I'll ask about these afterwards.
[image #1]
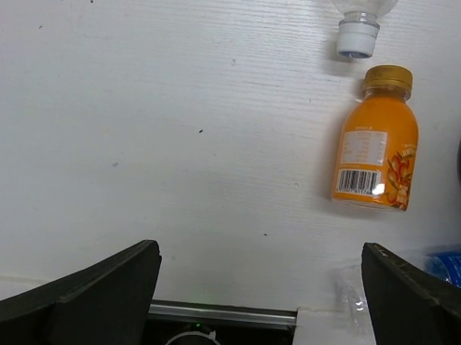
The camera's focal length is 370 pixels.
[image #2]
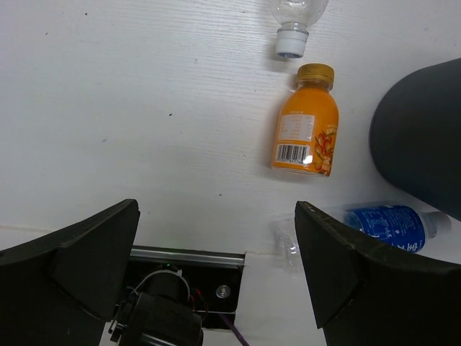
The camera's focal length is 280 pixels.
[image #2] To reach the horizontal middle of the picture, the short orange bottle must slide left.
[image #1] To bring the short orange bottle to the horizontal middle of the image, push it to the left.
